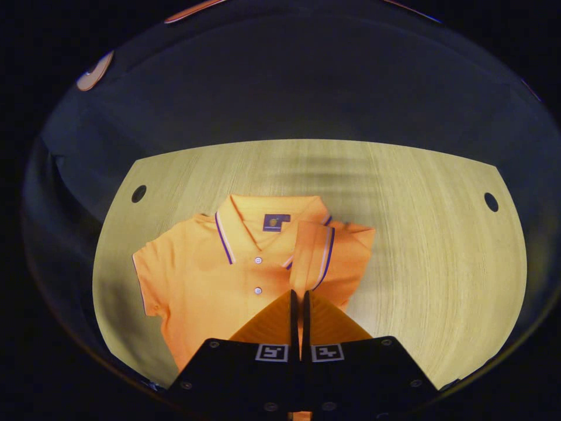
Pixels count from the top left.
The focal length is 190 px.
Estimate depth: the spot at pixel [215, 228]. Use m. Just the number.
0.290
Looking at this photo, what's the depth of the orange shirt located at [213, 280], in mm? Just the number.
245
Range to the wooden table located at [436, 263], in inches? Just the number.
8.0
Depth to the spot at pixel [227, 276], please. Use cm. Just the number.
24.5
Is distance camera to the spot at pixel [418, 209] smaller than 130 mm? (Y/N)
N
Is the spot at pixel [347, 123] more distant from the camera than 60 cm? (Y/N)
N
